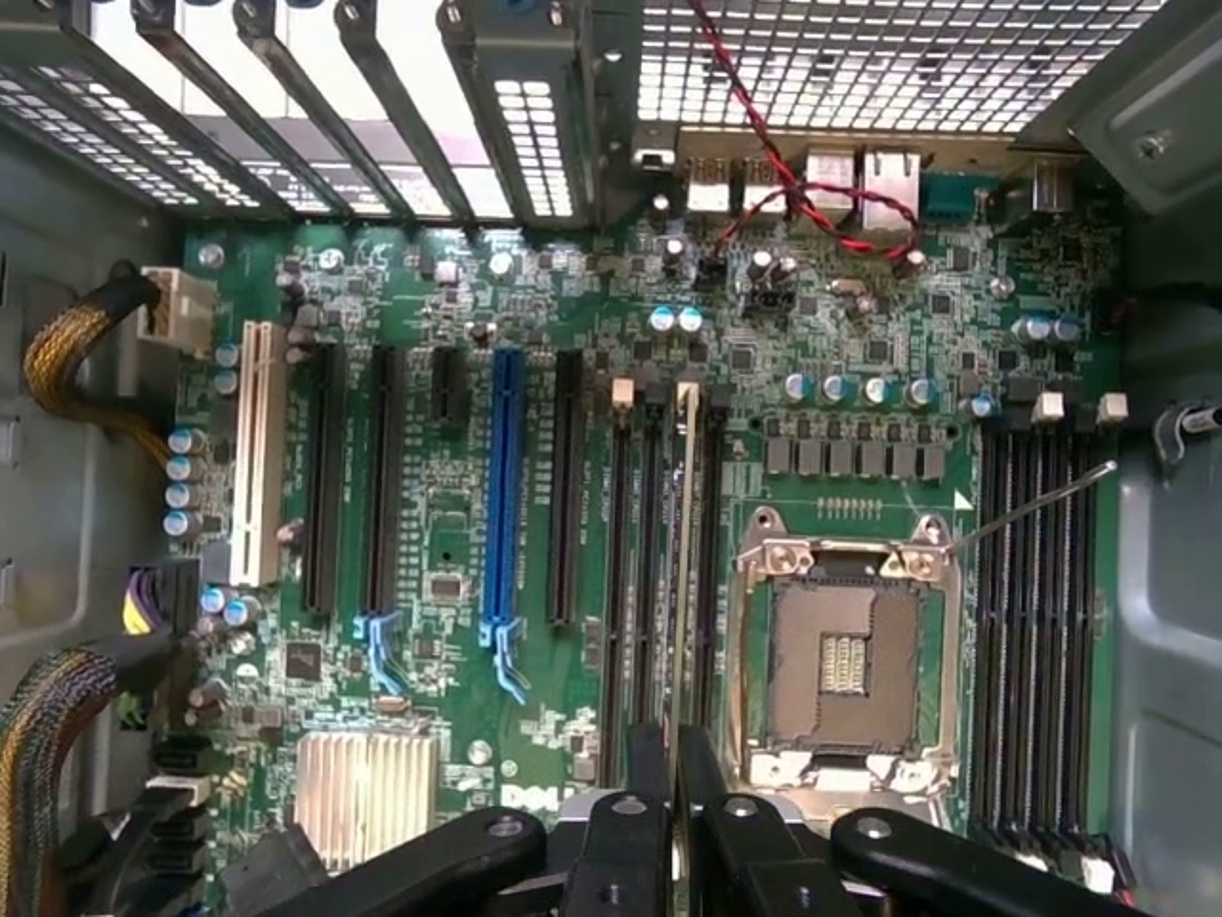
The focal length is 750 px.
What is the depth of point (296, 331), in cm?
24.5
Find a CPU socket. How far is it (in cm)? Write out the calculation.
Location: (842, 660)
Opposite edges: (727, 665), (958, 673)
Size in the image = sqrt((958 - 727)^2 + (673 - 665)^2) = 231 px
Real size ≈ 7.8 cm
Depth = focal length * real size / size in the image = 750 * 7.8 / 231 = 25.3 cm
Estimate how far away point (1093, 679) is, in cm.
24.9
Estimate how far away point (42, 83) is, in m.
0.171
